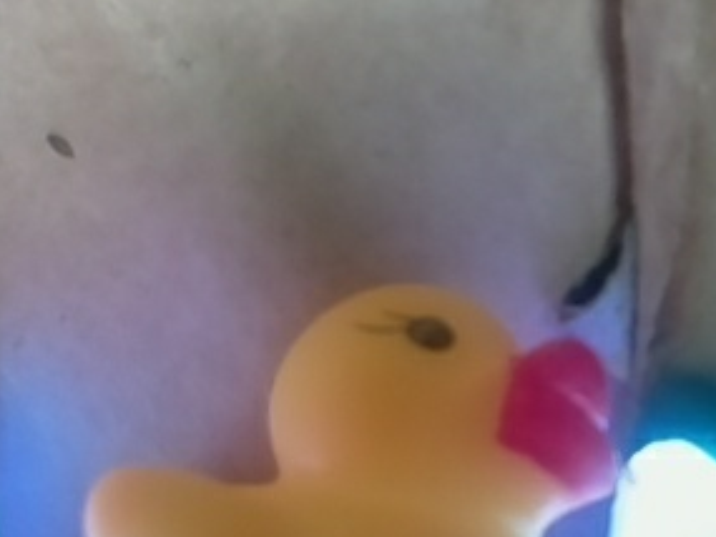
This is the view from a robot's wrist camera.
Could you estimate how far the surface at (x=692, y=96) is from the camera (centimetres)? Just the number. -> 6.3
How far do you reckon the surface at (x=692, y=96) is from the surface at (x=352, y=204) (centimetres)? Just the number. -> 2.7
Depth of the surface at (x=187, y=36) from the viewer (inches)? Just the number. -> 2.4
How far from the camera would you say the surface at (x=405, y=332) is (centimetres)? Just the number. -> 6.5
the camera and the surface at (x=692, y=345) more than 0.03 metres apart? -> yes
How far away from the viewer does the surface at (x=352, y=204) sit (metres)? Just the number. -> 0.065
